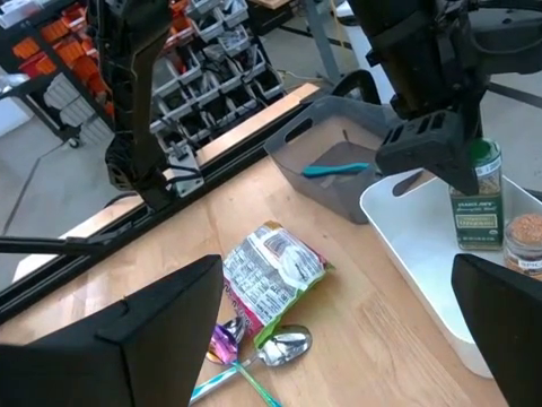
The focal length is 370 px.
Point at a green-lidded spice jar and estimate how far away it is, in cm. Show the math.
Location: (478, 208)
Endpoints: (451, 196), (501, 194)
Apparent size = sqrt((501 - 451)**2 + (196 - 194)**2) = 50 px
Physical size ~ 4.2 cm
Depth = focal length * physical size / apparent size = 370 * 4.2 / 50 = 31.1 cm
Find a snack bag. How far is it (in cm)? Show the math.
Location: (274, 267)
Endpoints: (235, 310), (298, 240)
Apparent size = sqrt((298 - 235)**2 + (310 - 240)**2) = 94 px
Physical size ~ 10.8 cm
Depth = focal length * physical size / apparent size = 370 * 10.8 / 94 = 42.5 cm
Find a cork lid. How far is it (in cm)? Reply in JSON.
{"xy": [531, 227], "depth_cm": 29.9}
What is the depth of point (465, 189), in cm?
30.8
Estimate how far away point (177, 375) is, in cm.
7.8
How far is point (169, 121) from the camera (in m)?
2.137
